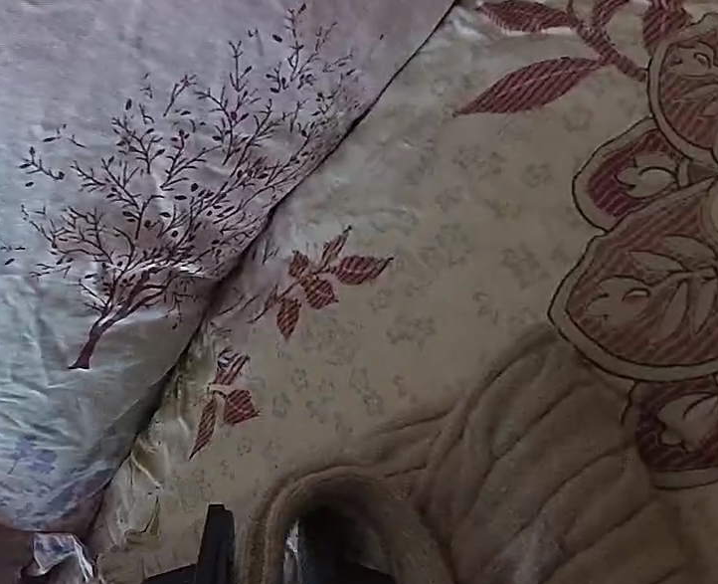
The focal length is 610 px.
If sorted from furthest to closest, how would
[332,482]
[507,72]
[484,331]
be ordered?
[507,72] > [484,331] > [332,482]

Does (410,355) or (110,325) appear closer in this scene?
(410,355)

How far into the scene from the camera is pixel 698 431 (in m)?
0.09

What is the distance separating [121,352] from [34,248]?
2.33 inches

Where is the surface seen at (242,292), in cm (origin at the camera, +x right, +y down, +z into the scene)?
(-4.2, 0.0, 21.7)

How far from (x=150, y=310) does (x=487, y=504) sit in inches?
5.50

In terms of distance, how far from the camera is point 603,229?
120 millimetres

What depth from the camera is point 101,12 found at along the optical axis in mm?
122

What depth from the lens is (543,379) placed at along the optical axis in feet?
0.34

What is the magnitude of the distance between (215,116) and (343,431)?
90mm

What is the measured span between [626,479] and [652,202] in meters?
0.06

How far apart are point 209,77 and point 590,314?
0.350ft

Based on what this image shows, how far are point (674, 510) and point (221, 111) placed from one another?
5.53 inches

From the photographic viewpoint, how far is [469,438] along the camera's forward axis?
0.346 ft

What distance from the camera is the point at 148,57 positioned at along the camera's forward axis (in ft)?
0.45

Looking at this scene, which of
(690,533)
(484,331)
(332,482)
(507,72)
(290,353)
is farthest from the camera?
(290,353)

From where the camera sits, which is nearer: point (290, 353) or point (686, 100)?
point (686, 100)

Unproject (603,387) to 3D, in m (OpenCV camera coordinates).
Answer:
(0.046, 0.016, 0.107)

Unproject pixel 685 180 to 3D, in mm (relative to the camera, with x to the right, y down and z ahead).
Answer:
(66, -24, 110)

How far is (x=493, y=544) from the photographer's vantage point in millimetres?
92

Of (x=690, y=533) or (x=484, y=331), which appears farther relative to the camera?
(x=484, y=331)

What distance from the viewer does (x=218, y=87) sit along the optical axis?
151 millimetres

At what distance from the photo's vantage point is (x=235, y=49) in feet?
0.48
